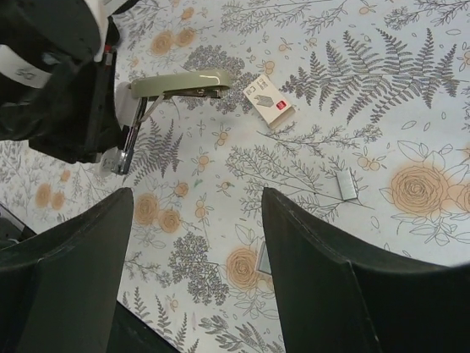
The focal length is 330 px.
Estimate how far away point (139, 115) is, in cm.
34.4
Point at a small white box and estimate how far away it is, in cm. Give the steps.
Location: (265, 98)
Edges: (257, 110), (279, 92)
Apparent span = √((279 − 257)² + (110 − 92)²) = 28 px
Physical span ≈ 2.9 cm
Depth = focal length × physical span ÷ apparent span = 330 × 2.9 ÷ 28 = 34.2 cm
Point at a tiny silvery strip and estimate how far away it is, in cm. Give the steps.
Location: (345, 179)
Edges: (343, 171), (350, 199)
Apparent span = √((350 − 343)² + (199 − 171)²) = 29 px
Physical span ≈ 2.6 cm
Depth = focal length × physical span ÷ apparent span = 330 × 2.6 ÷ 29 = 29.6 cm
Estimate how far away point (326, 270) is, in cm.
7.4
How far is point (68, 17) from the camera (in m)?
0.15
